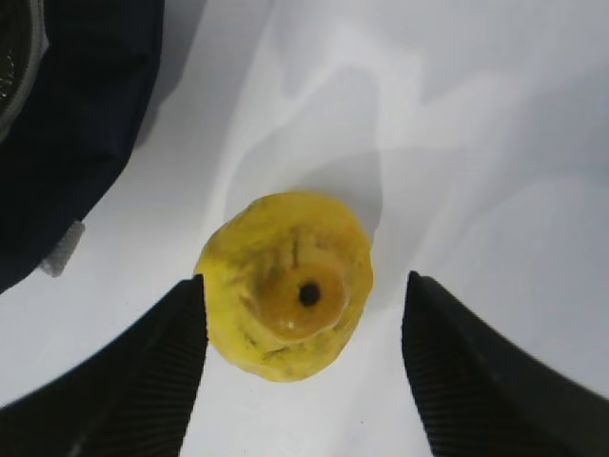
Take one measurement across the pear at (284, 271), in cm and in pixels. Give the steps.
Physical size ≈ 7.3 cm
Edges: (269, 195), (307, 377)
Size in pixels = √((307 − 269)² + (377 − 195)²) = 186 px
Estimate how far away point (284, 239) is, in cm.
16.5
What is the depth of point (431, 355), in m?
0.099
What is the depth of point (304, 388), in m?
0.231
